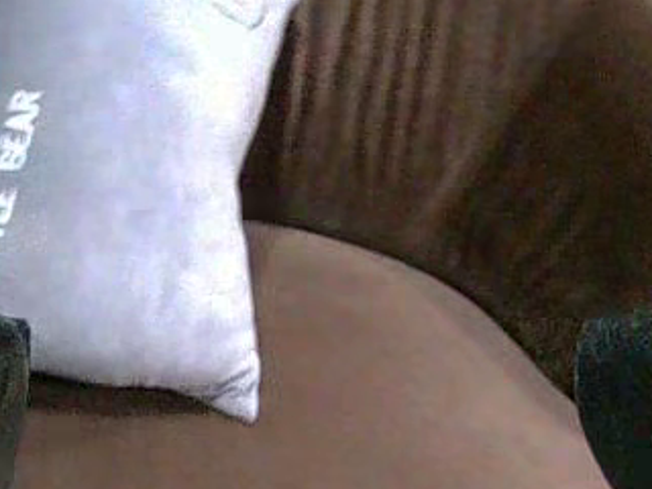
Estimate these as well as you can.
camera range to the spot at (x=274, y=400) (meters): 0.64
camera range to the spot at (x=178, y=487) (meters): 0.55
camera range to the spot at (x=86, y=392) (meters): 0.58
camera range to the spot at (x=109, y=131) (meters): 0.56
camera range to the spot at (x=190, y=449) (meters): 0.58
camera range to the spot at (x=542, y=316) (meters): 0.83
